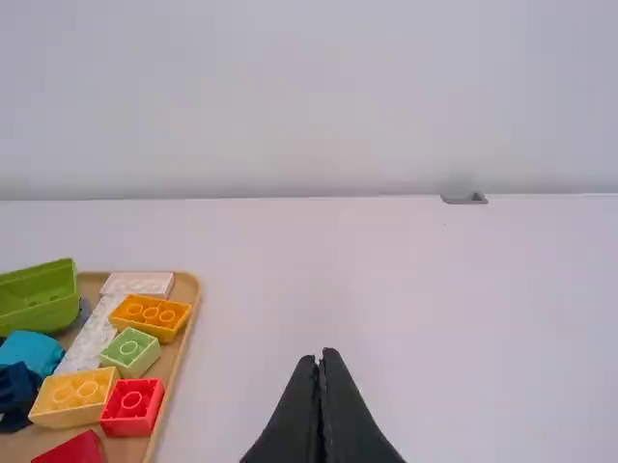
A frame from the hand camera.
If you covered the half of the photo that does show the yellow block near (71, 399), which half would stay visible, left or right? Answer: right
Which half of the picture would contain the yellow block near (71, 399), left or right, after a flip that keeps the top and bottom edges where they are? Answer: right
